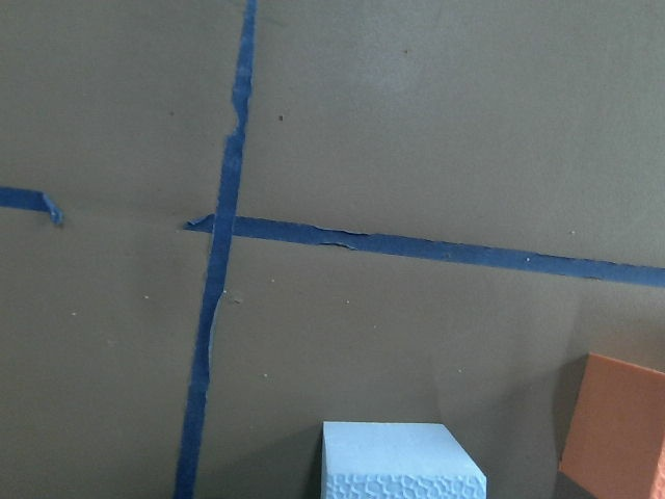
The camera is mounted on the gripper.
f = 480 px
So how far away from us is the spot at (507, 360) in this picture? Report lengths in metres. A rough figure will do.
0.24 m
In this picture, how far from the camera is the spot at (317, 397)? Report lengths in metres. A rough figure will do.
0.24 m
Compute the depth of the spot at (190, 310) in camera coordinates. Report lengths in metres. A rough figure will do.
0.23 m
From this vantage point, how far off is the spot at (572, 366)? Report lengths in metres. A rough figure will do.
0.24 m
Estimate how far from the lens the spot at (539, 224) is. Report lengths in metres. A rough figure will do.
0.25 m
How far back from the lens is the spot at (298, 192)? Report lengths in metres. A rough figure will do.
0.24 m
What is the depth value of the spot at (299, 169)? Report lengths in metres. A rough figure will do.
0.24 m
